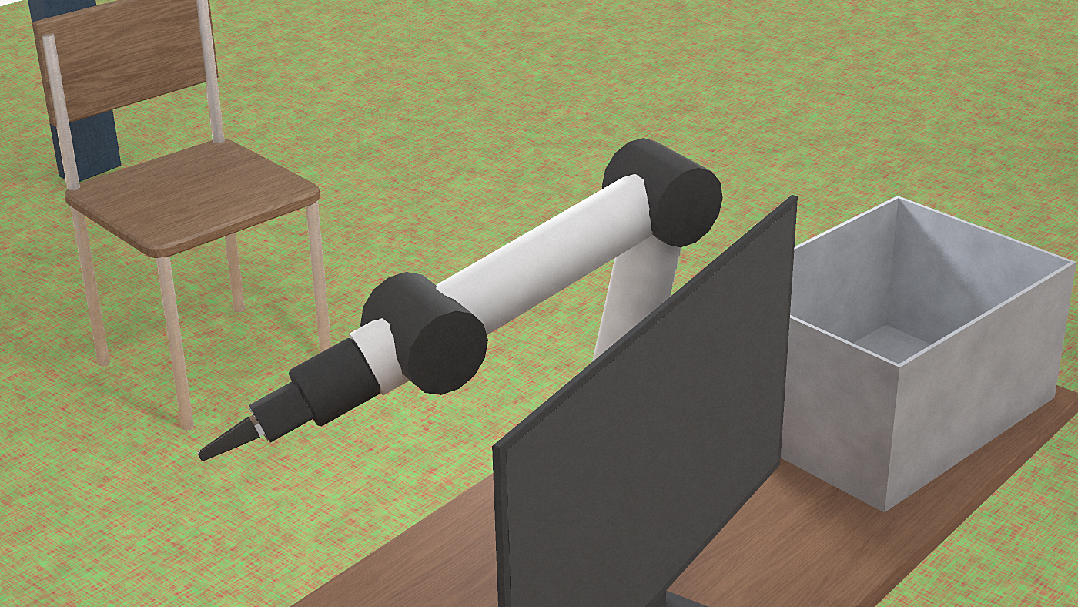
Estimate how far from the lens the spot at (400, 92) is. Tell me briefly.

The depth is 17.6ft.

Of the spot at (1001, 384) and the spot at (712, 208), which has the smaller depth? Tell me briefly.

The spot at (712, 208) is nearer.

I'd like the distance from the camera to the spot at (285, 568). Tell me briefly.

The depth is 10.4ft.

